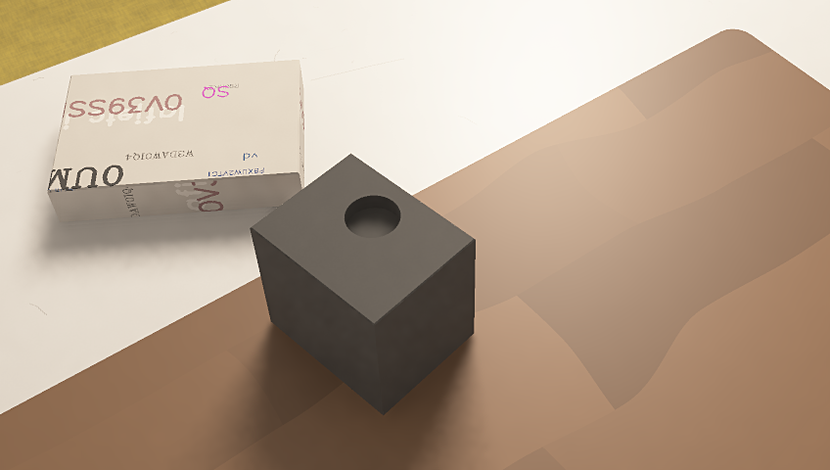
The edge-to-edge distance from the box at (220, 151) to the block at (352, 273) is 38 mm.
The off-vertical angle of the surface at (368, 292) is 90°.
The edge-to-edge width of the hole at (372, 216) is 21 mm.
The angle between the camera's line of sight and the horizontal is 50°.
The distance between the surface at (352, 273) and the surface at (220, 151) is 128 mm.
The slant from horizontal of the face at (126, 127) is 0°.
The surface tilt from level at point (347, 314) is 90°.
